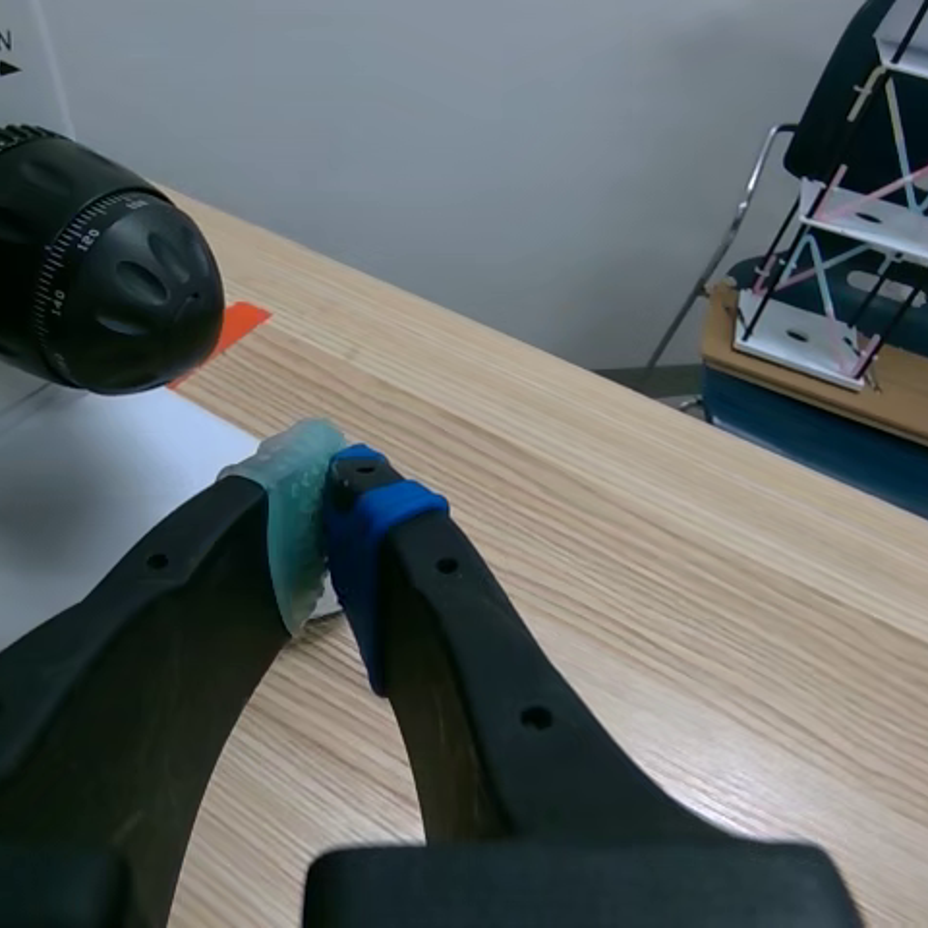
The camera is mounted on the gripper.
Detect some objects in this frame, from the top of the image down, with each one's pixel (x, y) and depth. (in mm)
1. orange paper: [240, 318], 385 mm
2. white shelf model: [814, 345], 923 mm

